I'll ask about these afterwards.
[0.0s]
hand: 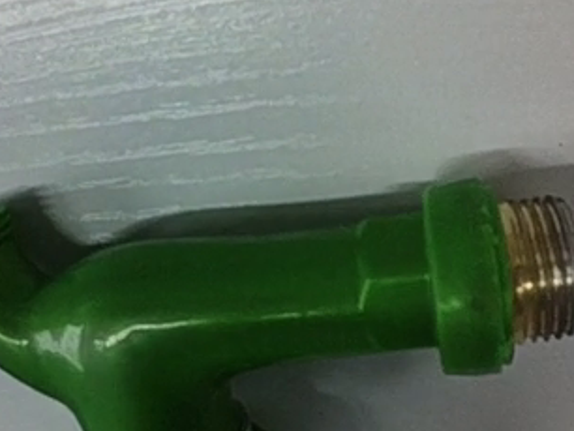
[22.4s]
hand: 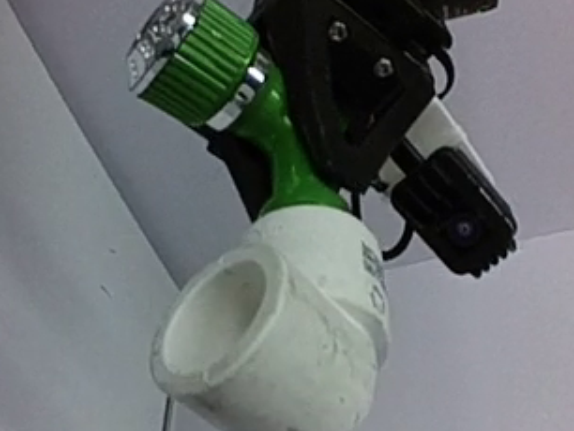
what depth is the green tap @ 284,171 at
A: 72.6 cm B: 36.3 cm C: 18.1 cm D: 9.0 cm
C

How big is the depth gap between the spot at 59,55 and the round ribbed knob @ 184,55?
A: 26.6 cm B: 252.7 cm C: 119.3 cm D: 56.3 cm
D

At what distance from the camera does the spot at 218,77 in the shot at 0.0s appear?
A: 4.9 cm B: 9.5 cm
B

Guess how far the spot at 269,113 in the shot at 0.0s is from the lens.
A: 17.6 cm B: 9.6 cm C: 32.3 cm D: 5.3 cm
B

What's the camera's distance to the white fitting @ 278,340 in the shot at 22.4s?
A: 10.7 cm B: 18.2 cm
A

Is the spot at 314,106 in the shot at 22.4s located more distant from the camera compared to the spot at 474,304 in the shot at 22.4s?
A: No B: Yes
A

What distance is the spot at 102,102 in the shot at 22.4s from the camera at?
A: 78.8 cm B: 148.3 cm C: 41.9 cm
A

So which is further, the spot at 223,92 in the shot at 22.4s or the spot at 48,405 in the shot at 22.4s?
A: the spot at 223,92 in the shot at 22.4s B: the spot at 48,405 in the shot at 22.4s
B

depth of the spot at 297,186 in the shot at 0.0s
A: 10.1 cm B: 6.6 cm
A

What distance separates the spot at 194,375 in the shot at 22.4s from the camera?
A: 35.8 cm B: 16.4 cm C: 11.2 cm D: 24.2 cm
C

